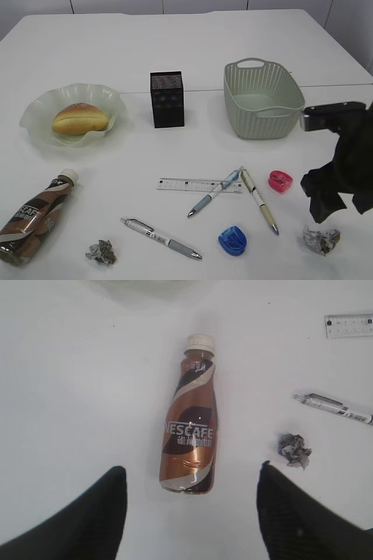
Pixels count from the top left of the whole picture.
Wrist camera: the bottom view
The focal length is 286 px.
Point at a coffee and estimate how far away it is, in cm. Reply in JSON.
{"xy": [191, 425], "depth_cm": 28.1}
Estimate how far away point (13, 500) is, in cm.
31.9
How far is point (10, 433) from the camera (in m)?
0.322
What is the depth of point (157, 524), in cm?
33.0
